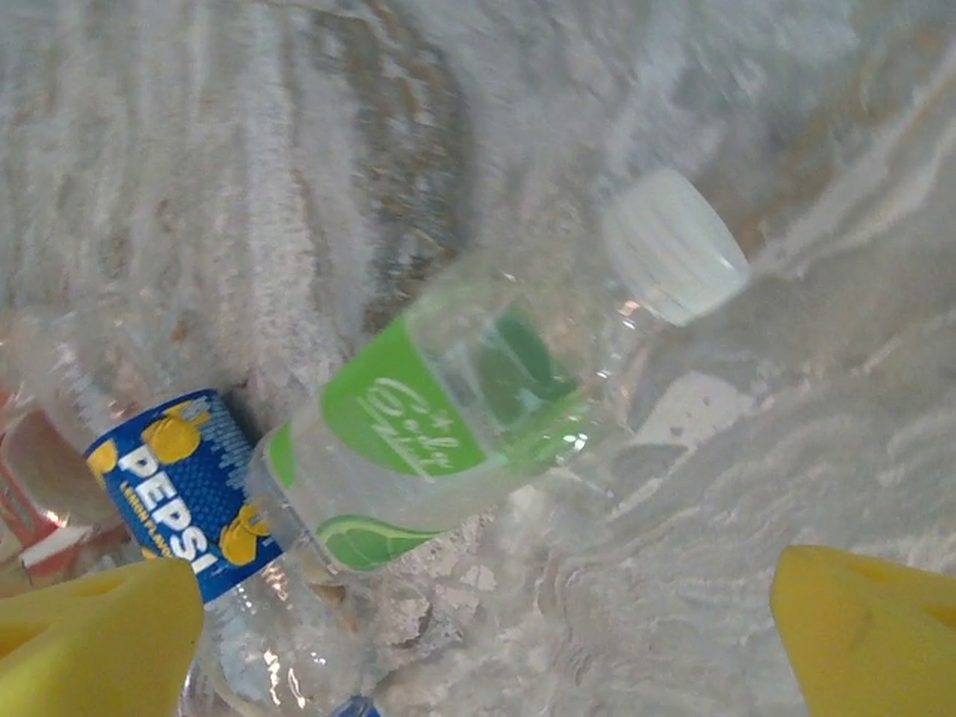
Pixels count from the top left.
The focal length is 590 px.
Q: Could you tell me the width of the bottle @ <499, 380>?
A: 0.053 m
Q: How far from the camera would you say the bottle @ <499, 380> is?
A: 0.135 m
